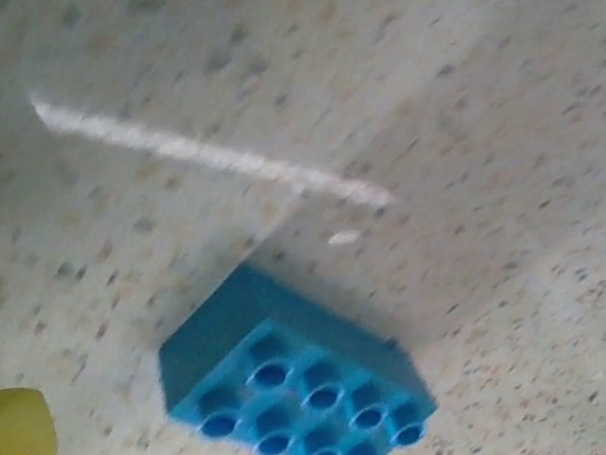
The camera is separated from the blue brick at (295, 391) by 141 millimetres.
Measured in 3D, the distance from the point at (53, 189) to the blue brick at (295, 391) is 66 millimetres.
The camera is separated from the point at (444, 412) by 199 millimetres.
